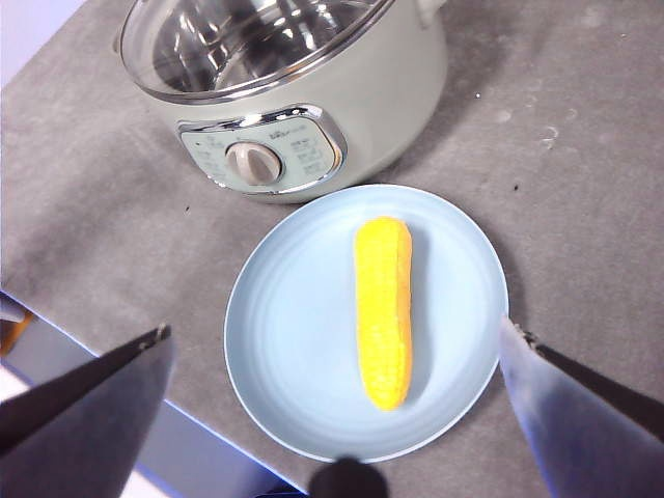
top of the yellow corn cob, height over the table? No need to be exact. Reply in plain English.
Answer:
Measured up from the table, the highest point of the yellow corn cob is at 4 cm.
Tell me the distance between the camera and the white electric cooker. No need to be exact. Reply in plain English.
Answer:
The distance from the camera to the white electric cooker comes out to 30 cm.
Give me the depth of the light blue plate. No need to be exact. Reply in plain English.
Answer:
The estimated depth of the light blue plate from the camera is 35 cm.
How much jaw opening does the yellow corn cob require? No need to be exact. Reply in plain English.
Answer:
The width of the yellow corn cob is 3 cm.
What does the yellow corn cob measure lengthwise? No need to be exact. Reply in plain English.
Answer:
The estimate for the length of the yellow corn cob is 13 cm.
